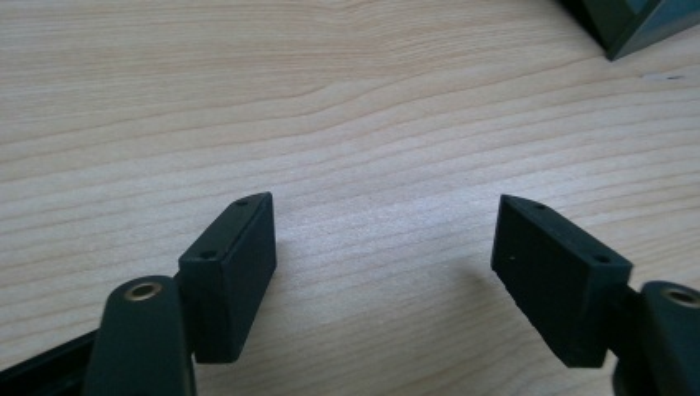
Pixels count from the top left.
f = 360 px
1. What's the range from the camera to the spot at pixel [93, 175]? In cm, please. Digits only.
12.0
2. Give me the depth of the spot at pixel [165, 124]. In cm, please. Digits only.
13.2
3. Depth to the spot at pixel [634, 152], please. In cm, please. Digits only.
13.9
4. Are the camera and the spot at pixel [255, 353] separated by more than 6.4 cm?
Yes.
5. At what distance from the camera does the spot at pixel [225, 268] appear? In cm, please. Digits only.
6.3
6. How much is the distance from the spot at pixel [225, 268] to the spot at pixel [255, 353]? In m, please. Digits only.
0.047
